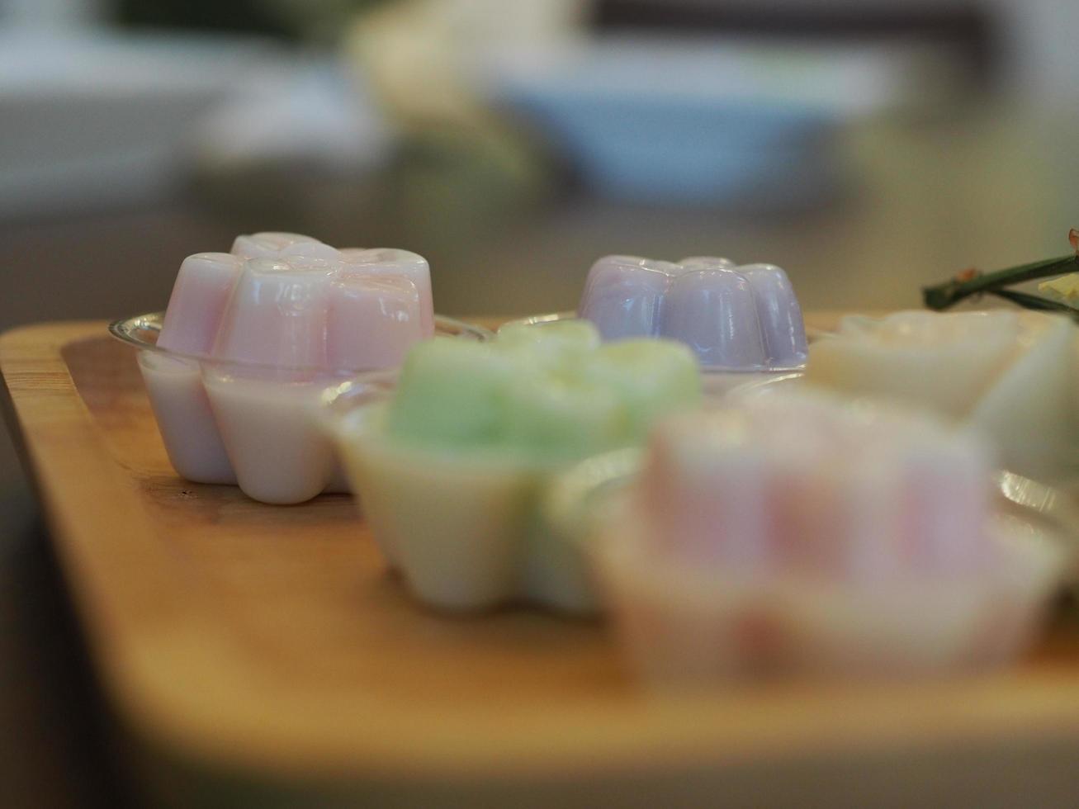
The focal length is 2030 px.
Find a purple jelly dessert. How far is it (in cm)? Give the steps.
Position in the image: (700, 308)
Edge pixels: (586, 286), (804, 329)
Span in pixels = √((804 − 586)² + (329 − 286)²) = 222 px
Real span ≈ 4.5 cm
Distance from the camera = focal length × real span / span in pixels = 2030 × 4.5 / 222 = 41.1 cm
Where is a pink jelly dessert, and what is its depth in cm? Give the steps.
Position in the image: (819, 546)
Edge pixels: (599, 539), (1062, 555)
Span in pixels = √((1062 − 599)² + (555 − 539)²) = 463 px
Real span ≈ 6.2 cm
Distance from the camera = focal length × real span / span in pixels = 2030 × 6.2 / 463 = 27.2 cm
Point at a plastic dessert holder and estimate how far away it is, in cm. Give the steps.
Position in the image: (245, 415)
Edge pixels: (151, 399), (488, 338)
Span in pixels = √((488 − 151)² + (399 − 338)²) = 342 px
Real span ≈ 6.5 cm
Distance from the camera = focal length × real span / span in pixels = 2030 × 6.5 / 342 = 38.6 cm
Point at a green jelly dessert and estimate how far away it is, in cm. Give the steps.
Position in the image: (502, 453)
Edge pixels: (382, 551), (664, 340)
Span in pixels = √((664 − 382)² + (551 − 340)²) = 352 px
Real span ≈ 5.5 cm
Distance from the camera = focal length × real span / span in pixels = 2030 × 5.5 / 352 = 31.7 cm
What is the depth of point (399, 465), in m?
0.314
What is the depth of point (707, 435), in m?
0.278
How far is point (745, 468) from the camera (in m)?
0.274
